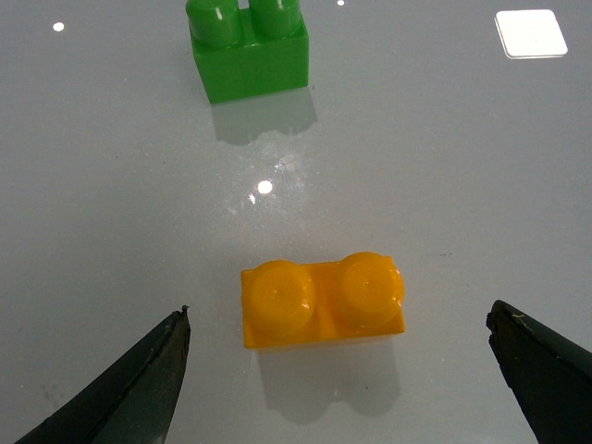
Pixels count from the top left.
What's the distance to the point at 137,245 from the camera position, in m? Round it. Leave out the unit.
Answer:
0.20
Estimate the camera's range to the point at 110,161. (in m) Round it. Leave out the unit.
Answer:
0.22
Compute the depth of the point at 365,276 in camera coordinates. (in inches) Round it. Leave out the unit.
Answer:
5
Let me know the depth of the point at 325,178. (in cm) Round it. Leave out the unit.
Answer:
22
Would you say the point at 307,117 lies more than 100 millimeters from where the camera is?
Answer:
yes
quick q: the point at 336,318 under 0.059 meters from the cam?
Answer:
no
